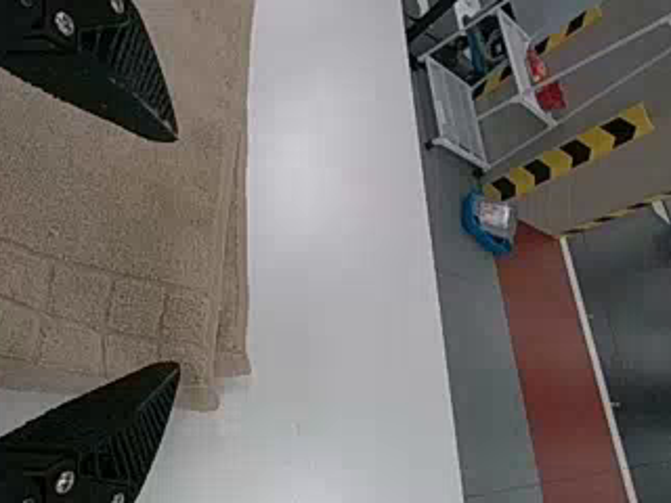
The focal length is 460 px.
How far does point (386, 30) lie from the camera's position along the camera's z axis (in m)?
0.568

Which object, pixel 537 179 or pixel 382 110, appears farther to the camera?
pixel 537 179

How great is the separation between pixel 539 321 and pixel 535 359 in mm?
248

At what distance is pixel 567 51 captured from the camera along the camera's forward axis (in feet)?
6.985

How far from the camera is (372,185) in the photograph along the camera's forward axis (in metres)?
0.435

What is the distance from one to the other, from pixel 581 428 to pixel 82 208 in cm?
252.4

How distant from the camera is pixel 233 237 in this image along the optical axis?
0.976 ft

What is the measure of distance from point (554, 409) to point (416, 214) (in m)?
2.022

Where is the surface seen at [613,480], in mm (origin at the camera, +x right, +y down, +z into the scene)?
(1392, 1152, 2203)

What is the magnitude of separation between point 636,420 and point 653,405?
15.30 inches

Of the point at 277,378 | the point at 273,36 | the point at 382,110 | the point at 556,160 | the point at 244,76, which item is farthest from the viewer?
the point at 556,160

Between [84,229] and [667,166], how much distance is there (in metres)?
2.540

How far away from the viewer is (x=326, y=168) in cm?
40.2

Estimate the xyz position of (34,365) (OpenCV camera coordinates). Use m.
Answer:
(-0.134, 0.051, 0.209)

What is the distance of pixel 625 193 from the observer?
7.525ft

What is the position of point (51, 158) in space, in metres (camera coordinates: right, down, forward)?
(-0.147, -0.049, 0.241)

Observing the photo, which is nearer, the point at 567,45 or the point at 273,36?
the point at 273,36

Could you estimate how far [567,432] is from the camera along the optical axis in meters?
2.073

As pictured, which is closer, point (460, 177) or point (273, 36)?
point (273, 36)

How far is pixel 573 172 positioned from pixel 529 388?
1.048m

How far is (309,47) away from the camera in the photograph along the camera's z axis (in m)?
0.451

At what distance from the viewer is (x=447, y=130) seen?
217.2 centimetres

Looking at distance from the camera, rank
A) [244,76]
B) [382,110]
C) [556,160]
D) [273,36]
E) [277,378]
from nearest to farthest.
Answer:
[277,378], [244,76], [273,36], [382,110], [556,160]
